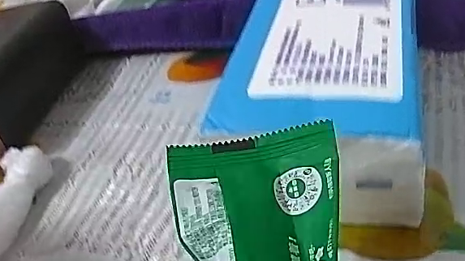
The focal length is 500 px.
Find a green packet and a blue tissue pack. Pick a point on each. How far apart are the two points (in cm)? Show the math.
Green packet: at (256, 204), depth ≈ 12.8 cm
Blue tissue pack: at (327, 40), depth ≈ 22.5 cm
Gap across the image ≈ 7.7 cm
Depth gap = 22.5 - 12.8 = 9.7 cm
Distance = √(gap across the image² + depth gap²) = √(7.7² + 9.7²) = 12.4 cm
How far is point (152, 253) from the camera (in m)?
0.227
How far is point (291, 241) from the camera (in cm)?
12.7
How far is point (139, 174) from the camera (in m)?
0.267
